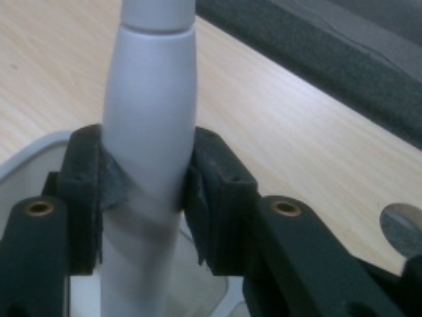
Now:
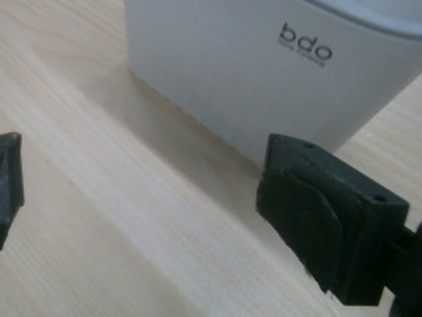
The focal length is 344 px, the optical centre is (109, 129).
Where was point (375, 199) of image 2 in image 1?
on the gripper
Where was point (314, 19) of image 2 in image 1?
out of view
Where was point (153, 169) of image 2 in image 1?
out of view
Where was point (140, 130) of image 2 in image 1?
out of view
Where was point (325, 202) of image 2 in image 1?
on the gripper
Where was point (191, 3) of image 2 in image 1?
out of view
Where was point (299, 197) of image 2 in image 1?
on the gripper
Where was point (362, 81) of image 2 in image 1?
out of view
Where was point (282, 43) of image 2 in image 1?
out of view
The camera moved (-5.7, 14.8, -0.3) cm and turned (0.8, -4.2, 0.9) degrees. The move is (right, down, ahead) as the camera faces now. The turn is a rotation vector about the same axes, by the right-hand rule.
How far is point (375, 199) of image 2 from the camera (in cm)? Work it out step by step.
In image 1: it moves with the camera, so can't triangulate
Depth by eye ≈ 6.6 cm
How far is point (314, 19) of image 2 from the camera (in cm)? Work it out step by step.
In image 1: out of view, so can't triangulate
Depth by eye ≈ 11.8 cm
